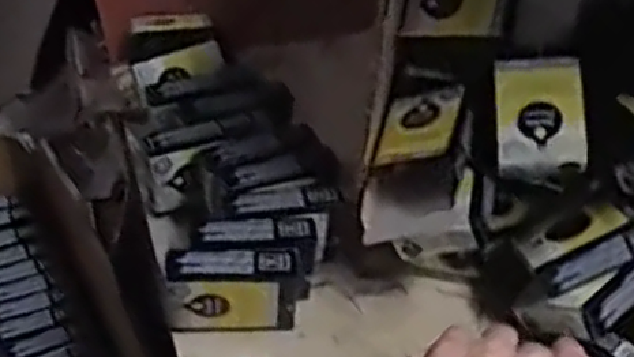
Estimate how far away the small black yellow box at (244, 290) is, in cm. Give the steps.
Edges: (162, 290), (308, 287)
Actual size ≈ 8.3 cm
Size in the image = sqrt((308 - 162)^2 + (290 - 287)^2) = 146 px
Focal length ≈ 890 px
Distance = focal length * actual size / size in the image = 890 * 8.3 / 146 = 50.6 cm
